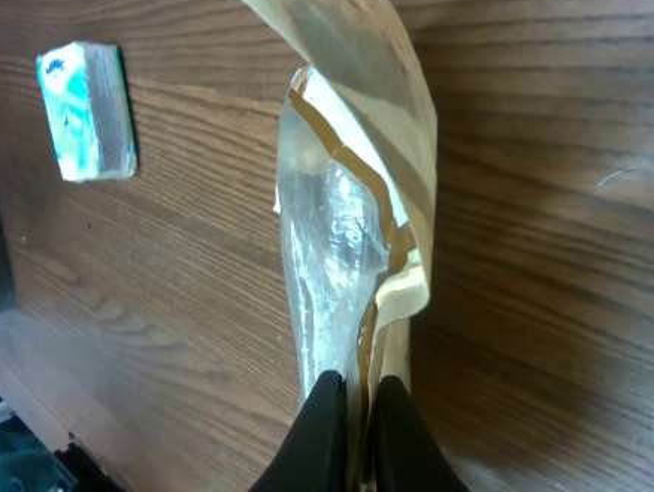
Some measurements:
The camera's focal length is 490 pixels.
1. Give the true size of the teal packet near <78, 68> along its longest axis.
7 cm.
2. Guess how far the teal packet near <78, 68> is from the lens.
26 cm.
